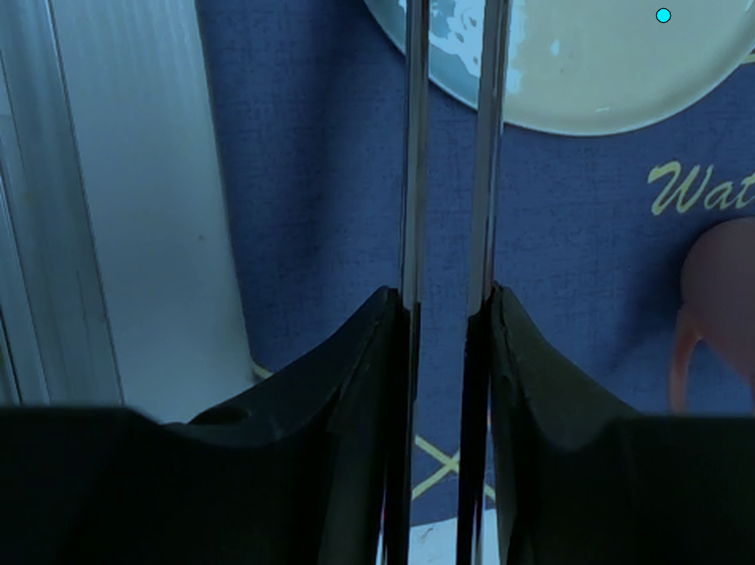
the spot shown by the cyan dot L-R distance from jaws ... Right: 9 centimetres
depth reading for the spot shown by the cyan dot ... 27 centimetres
